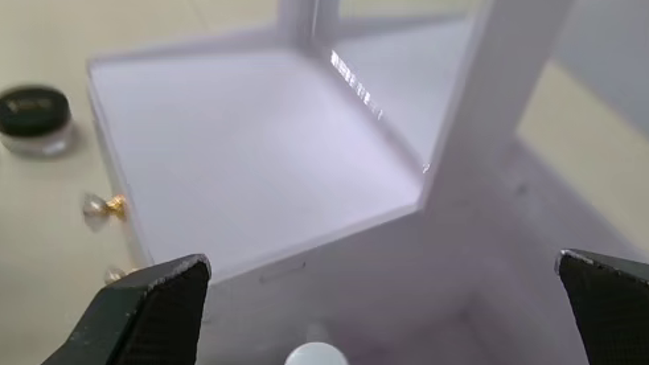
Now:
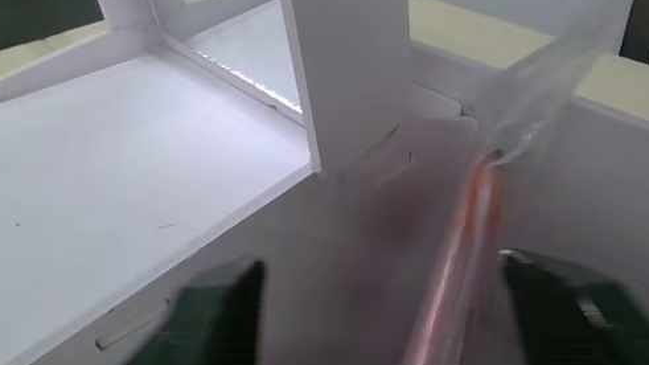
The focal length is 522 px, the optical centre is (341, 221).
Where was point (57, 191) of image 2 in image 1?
[230, 153]
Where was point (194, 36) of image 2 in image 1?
[338, 45]
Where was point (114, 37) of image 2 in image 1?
[277, 27]
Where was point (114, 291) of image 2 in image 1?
[278, 249]
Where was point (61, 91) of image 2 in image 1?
[228, 60]
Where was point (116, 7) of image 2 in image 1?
[288, 1]
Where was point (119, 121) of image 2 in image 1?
[274, 106]
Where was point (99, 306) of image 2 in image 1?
[268, 255]
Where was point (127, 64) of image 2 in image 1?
[280, 52]
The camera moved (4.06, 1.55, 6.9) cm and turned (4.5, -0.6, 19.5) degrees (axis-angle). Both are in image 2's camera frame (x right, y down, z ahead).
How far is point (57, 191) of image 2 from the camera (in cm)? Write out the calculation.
In image 1: (230, 153)
Lens distortion: small
With the camera's turn undone = (230, 153) rotated by (-4.5, 0.6, -19.5) degrees = (227, 233)
Shift in x = 227 - 57 = 170 px
Pixels from centre = 227 - 341 = -114 px
Depth = (focal length * move right - pixels from centre * move ahead) / shift = (522 * 4.06 - (-114) * 6.9) / 170 = (2119.32 - (-786.6)) / 170 = 2905.92 / 170 = 17.1 cm
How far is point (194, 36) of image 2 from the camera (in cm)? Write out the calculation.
In image 1: (338, 45)
Lens distortion: small
With the camera's turn undone = (338, 45) rotated by (-4.5, 0.6, -19.5) degrees = (293, 99)
Shift in x = 293 - 194 = 99 px
Pixels from centre = 293 - 341 = -48 px
Depth = (focal length * move right - pixels from centre * move ahead) / shift = (522 * 4.06 - (-48) * 6.9) / 99 = (2119.32 - (-331.2)) / 99 = 2450.52 / 99 = 24.8 cm
